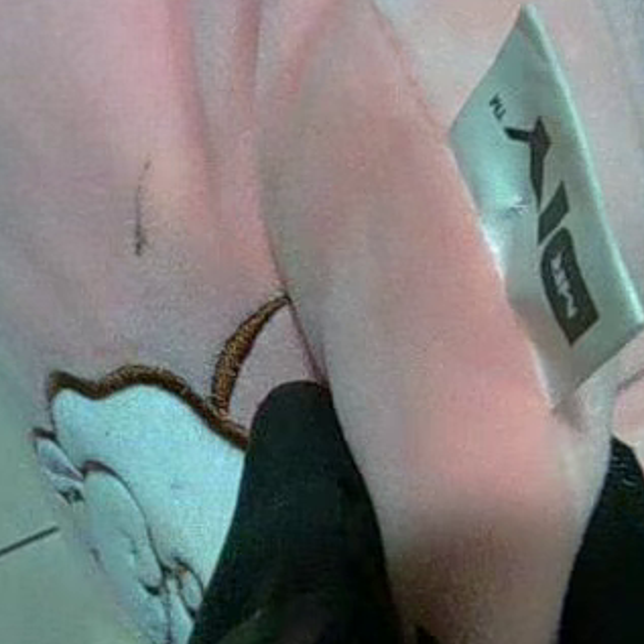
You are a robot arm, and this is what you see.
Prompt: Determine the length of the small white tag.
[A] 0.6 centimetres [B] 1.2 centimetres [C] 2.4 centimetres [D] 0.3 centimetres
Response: C

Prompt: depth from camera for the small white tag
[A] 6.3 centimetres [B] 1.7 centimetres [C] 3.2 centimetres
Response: A

